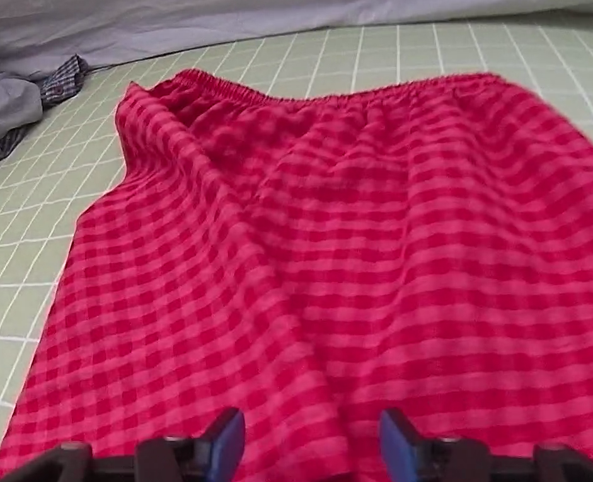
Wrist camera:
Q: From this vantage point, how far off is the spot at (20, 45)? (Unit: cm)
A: 60.7 cm.
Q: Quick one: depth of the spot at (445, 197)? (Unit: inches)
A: 8.6 in.
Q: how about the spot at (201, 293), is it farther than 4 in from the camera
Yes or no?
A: Yes.
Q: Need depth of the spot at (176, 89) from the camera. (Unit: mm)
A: 363 mm.
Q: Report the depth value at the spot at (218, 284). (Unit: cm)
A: 22.9 cm.
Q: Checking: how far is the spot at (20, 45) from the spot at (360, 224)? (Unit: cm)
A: 67.1 cm.
